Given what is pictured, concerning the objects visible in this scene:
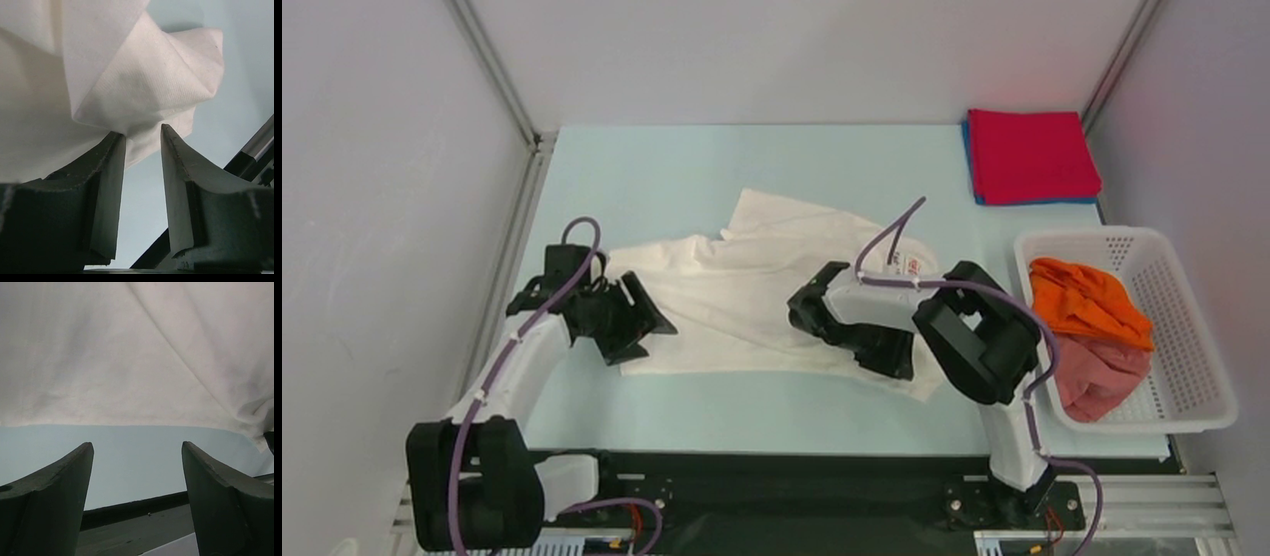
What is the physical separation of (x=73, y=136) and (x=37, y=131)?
2.0cm

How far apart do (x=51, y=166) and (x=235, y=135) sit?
178 mm

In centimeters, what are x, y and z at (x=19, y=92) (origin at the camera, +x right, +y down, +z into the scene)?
(-6.0, -2.3, 11.5)

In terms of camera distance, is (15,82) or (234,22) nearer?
(15,82)

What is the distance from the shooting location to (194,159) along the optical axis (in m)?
0.08

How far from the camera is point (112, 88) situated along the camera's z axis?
0.11 metres

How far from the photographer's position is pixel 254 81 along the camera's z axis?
0.21 metres

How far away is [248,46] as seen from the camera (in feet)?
0.64

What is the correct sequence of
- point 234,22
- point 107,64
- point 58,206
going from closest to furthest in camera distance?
point 58,206 → point 107,64 → point 234,22

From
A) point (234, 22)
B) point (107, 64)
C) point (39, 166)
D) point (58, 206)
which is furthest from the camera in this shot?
point (234, 22)

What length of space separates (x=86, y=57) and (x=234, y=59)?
141 mm

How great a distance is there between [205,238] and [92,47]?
0.09m

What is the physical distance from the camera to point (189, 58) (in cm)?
12.8

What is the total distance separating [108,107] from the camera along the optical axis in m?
0.12

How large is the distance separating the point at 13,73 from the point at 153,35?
7.1 centimetres

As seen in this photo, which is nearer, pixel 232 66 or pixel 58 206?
pixel 58 206

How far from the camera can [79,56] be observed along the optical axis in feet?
0.34

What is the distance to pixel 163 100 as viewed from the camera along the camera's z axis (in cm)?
12.1

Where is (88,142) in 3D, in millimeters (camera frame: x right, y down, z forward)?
(-29, 3, 137)

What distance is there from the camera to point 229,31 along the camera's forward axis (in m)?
0.18

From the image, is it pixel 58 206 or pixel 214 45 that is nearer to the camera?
pixel 58 206

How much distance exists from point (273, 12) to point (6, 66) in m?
0.22

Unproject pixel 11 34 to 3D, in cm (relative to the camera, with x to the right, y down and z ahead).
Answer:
(-5.8, -4.7, 10.4)
